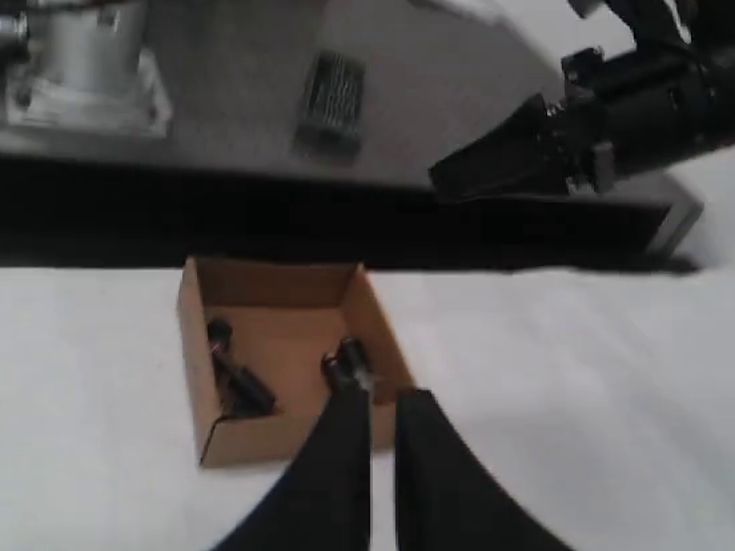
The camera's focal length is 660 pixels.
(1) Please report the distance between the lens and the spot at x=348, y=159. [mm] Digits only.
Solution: 768
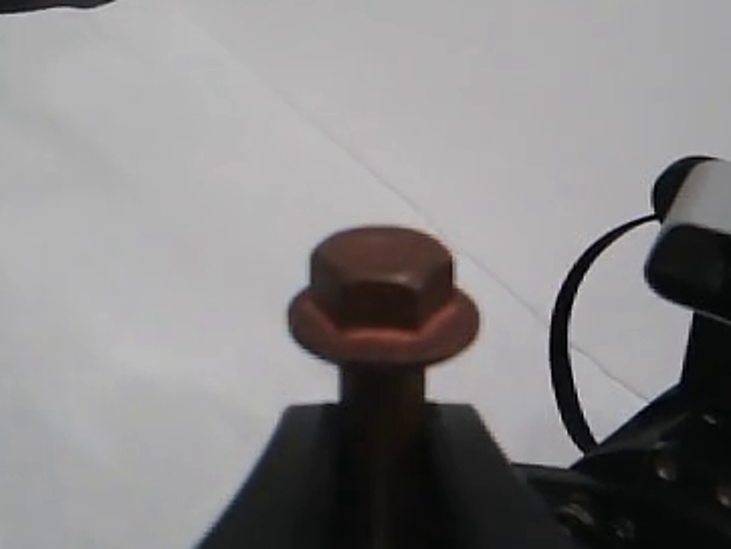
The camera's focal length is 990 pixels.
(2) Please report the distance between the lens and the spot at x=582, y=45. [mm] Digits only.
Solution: 671
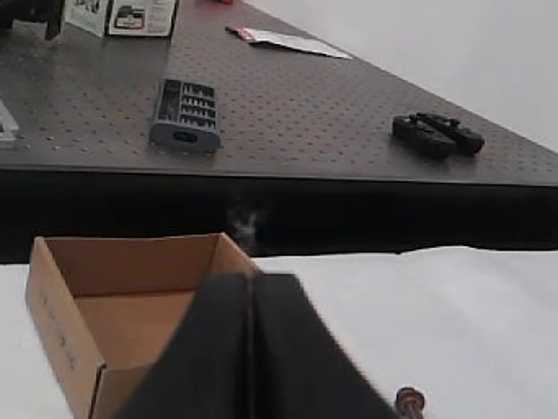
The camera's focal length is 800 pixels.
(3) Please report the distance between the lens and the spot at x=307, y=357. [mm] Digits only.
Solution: 93
